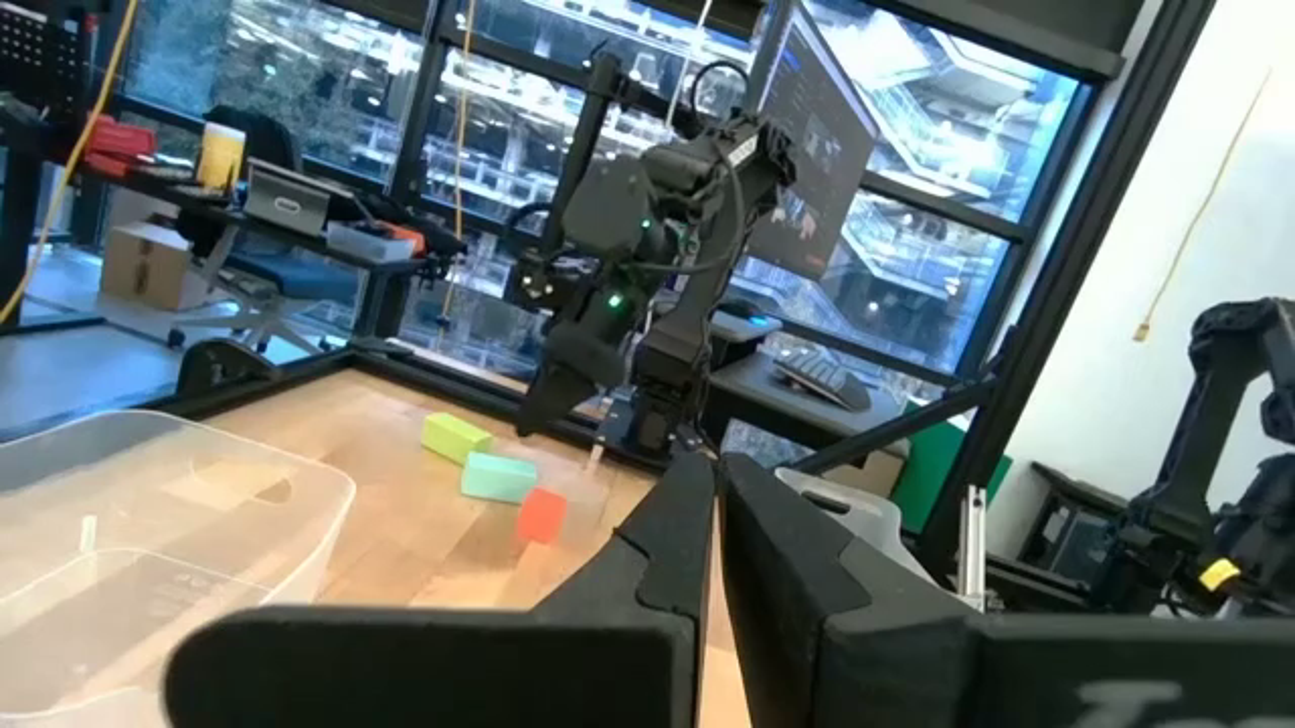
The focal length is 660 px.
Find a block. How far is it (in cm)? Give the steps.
Pixel: (456, 437)
Opposite edges: (425, 425), (484, 452)
Apparent size = sqrt((484 - 425)**2 + (452 - 425)**2) = 65 px
Physical size ~ 6.5 cm
Distance = focal length * physical size / apparent size = 660 * 6.5 / 65 = 66.0 cm
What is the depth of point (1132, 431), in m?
2.810
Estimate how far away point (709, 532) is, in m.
0.075
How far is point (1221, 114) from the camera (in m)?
2.597
